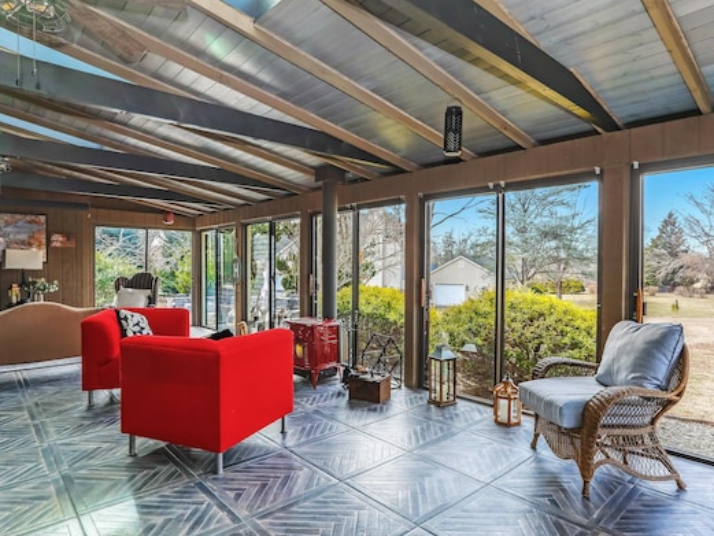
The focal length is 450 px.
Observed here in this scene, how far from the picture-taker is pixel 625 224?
3563mm

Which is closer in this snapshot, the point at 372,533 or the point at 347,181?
the point at 372,533

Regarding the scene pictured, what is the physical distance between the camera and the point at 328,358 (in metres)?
5.56

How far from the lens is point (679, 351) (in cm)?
285

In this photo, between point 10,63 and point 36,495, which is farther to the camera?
point 10,63

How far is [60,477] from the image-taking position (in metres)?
3.06

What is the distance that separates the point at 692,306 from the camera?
3293mm

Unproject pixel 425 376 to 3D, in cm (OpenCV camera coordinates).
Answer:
(82, 128, 526)

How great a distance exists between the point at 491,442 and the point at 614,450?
0.93 meters

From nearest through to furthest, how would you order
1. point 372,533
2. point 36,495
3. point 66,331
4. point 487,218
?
point 372,533 < point 36,495 < point 487,218 < point 66,331

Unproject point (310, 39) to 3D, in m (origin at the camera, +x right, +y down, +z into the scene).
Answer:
(-0.30, -1.51, 3.03)

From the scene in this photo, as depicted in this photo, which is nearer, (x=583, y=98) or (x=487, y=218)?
(x=583, y=98)

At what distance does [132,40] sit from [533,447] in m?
3.88

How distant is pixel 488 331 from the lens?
4720mm

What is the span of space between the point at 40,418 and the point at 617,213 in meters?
5.36

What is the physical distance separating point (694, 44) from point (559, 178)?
1633 mm

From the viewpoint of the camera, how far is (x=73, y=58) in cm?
384

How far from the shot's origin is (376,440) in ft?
11.9

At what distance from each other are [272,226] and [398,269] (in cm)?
334

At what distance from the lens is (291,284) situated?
7889 millimetres

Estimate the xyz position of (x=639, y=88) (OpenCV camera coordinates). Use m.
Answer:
(1.98, -1.26, 3.06)

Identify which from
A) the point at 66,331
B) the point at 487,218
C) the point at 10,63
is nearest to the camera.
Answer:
the point at 10,63

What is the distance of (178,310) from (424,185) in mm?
3320
